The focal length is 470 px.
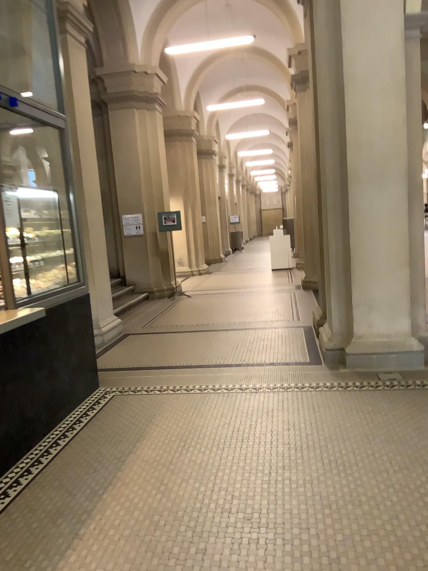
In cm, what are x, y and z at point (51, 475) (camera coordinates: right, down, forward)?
(-101, 118, 293)

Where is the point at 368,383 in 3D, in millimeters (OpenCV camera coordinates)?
(1327, 866, 4109)

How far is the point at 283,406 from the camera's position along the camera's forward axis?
3746 millimetres

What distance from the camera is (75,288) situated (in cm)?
427

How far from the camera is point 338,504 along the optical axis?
2418mm

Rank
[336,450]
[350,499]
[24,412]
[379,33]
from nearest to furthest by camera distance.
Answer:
1. [350,499]
2. [336,450]
3. [24,412]
4. [379,33]

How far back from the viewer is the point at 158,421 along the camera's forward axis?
362 cm

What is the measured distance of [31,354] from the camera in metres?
3.38

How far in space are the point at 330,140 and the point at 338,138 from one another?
0.09 meters

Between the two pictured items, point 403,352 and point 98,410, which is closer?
point 98,410

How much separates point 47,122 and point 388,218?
3.12 metres

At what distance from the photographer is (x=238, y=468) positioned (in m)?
2.84

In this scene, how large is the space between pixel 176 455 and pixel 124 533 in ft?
2.53

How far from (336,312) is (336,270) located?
420 millimetres

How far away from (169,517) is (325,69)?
406 centimetres

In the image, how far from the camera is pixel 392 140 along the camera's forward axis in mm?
4309

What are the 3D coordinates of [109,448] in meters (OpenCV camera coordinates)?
(-0.72, 1.12, 3.24)

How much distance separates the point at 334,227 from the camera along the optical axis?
4523 millimetres

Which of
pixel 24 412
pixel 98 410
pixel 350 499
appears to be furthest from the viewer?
pixel 98 410

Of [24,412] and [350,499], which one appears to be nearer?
[350,499]

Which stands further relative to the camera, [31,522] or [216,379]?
[216,379]

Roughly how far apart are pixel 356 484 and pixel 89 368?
8.94 feet

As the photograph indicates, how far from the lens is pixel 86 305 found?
447 centimetres
